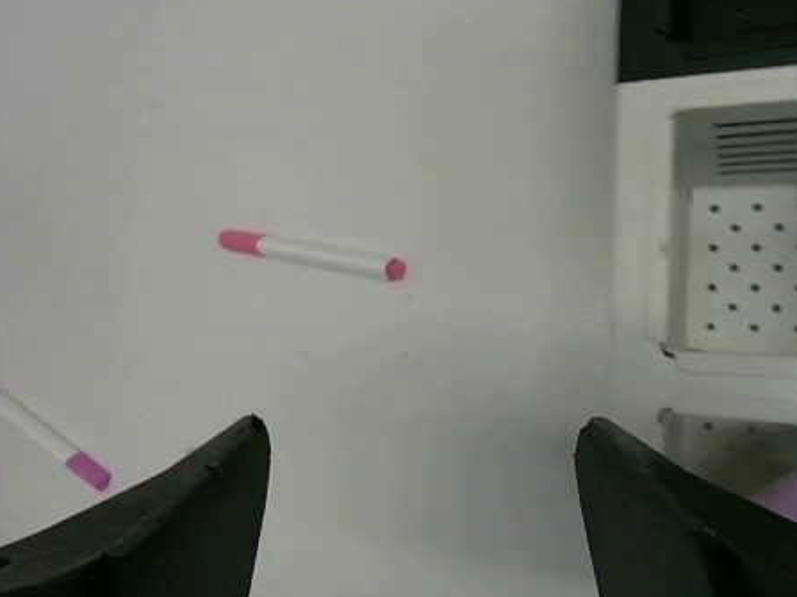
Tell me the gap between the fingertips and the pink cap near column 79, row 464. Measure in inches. 15.7 in.
